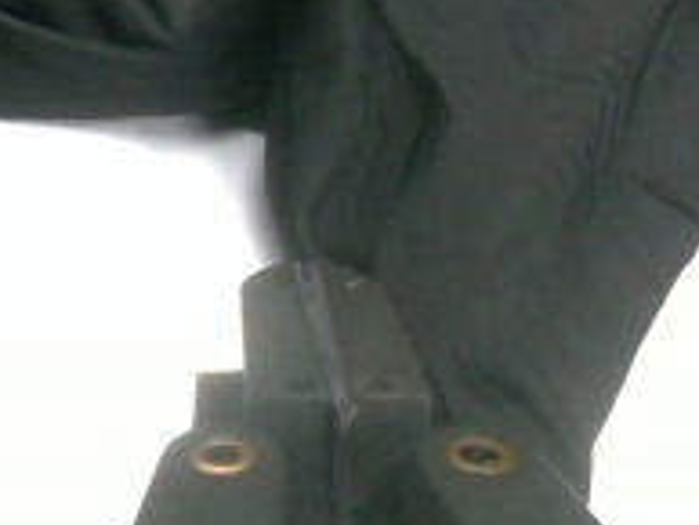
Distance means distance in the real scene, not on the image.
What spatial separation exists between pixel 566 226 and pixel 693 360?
0.049 m

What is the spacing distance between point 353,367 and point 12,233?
0.252 feet

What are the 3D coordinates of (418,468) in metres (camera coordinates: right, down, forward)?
(0.006, 0.018, 0.071)

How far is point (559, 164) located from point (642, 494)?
81 mm

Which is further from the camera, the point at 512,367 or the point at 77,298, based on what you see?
the point at 512,367

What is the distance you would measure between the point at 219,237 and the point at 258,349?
0.206 feet

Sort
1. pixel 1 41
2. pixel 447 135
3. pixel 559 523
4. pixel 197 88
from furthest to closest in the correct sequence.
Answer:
pixel 447 135
pixel 197 88
pixel 1 41
pixel 559 523

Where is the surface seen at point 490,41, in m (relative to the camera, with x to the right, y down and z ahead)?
(0.036, -0.058, 0.217)

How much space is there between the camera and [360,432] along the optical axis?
0.077 metres

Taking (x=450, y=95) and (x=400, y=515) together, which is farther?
(x=450, y=95)

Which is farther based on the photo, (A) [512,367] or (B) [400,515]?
(A) [512,367]

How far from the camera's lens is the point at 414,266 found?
0.171m

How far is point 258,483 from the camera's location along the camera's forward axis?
2.60 inches

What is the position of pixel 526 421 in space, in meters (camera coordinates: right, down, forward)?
(0.036, 0.033, 0.170)

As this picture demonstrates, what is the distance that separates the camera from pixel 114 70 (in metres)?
0.140

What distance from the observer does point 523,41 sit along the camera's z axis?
22.5 centimetres

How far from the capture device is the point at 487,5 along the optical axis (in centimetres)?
22.2

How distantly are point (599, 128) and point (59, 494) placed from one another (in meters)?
0.172

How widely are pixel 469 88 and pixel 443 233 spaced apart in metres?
0.045

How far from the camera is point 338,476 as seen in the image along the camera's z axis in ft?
0.257

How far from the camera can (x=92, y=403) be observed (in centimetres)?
12.3

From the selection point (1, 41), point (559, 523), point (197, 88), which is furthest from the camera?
point (197, 88)

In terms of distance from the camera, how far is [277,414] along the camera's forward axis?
0.078 m
